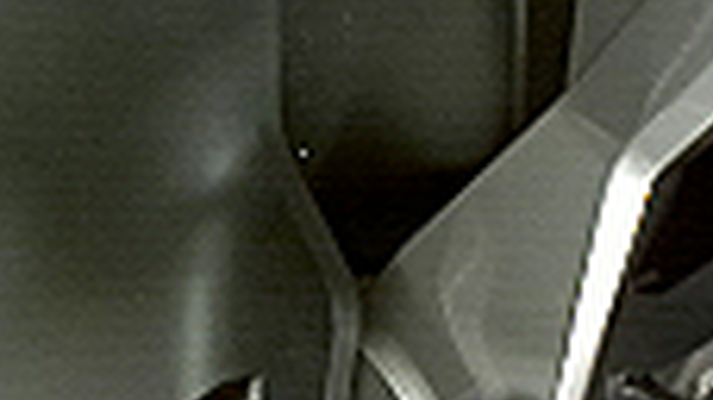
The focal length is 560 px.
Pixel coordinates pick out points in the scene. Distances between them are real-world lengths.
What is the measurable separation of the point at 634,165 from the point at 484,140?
0.18 meters

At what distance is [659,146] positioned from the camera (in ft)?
0.47

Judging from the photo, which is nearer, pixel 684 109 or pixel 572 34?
pixel 684 109

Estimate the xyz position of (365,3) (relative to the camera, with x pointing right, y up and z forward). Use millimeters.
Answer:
(4, 91, 256)

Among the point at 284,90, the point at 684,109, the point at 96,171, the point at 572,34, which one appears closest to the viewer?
the point at 684,109

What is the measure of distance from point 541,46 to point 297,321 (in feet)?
0.74

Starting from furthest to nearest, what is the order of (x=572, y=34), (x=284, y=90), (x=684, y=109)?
1. (x=572, y=34)
2. (x=284, y=90)
3. (x=684, y=109)

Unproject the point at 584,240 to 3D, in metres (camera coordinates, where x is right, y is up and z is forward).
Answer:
(0.062, -0.011, 0.156)

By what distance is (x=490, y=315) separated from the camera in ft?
0.57

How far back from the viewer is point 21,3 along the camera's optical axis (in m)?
0.14

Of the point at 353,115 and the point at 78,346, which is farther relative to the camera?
the point at 353,115

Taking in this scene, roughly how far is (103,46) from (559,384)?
16.2cm

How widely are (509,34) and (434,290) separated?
197mm

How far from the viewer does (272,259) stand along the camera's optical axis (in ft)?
0.62

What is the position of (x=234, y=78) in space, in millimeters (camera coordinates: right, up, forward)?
(-41, 41, 185)

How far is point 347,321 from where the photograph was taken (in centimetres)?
18.2

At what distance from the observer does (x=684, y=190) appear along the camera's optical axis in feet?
0.52

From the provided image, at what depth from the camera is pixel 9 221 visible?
0.15 metres

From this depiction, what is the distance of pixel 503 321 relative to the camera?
0.563ft

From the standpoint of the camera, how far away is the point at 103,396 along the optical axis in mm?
179

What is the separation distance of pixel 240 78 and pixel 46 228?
77 mm

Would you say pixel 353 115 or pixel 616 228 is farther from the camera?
pixel 353 115

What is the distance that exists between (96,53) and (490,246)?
0.13 meters
